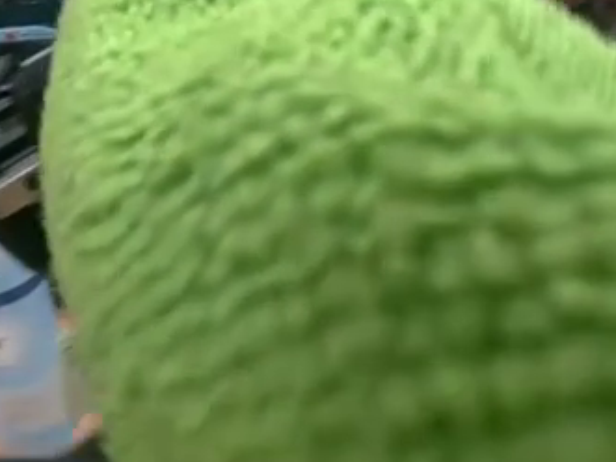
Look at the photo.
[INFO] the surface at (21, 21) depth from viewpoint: 214 centimetres
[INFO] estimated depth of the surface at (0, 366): 34 centimetres
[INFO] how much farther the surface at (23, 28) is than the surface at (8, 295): 183 centimetres
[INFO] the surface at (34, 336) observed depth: 34 centimetres
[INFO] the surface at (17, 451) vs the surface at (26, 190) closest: The surface at (26, 190)
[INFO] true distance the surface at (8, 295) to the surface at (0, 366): 5 centimetres
